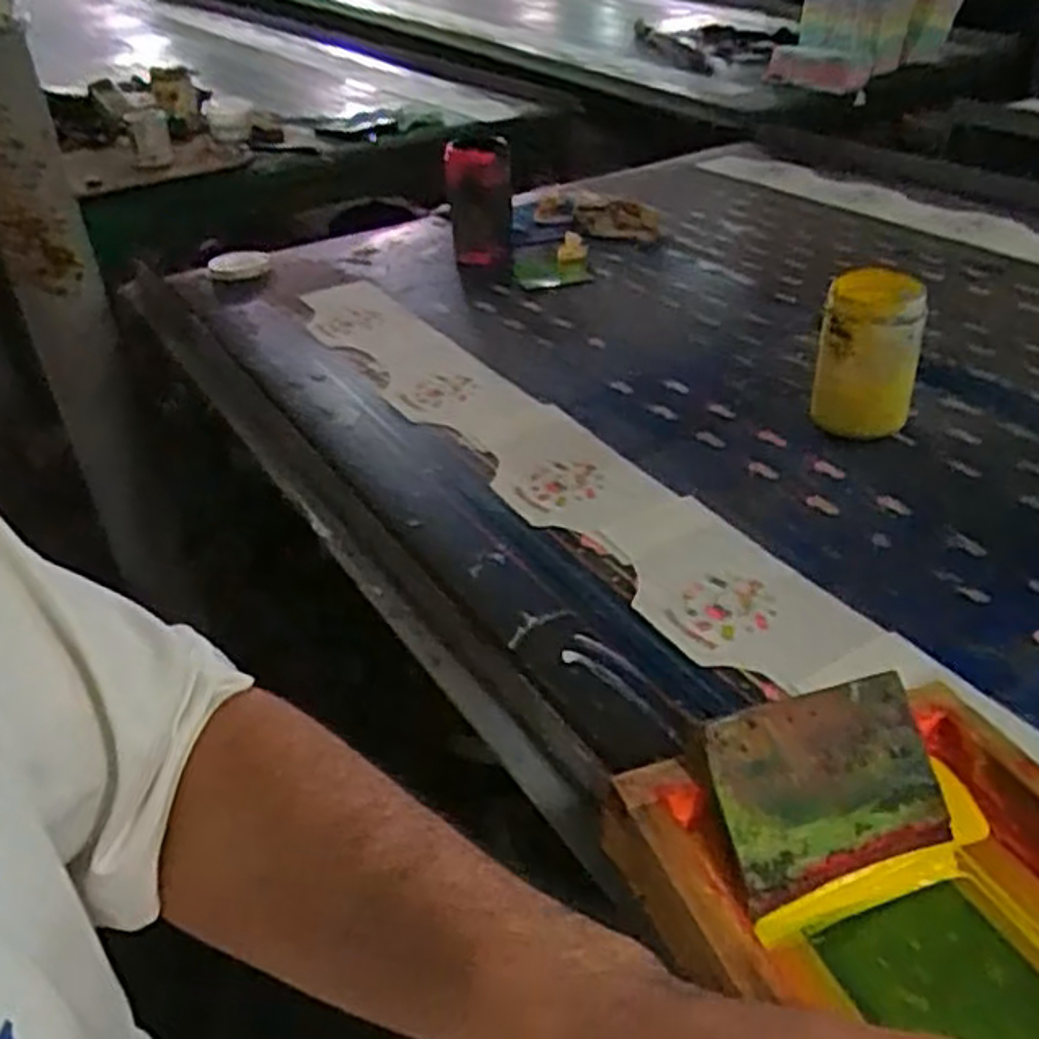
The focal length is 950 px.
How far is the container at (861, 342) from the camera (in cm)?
95.7
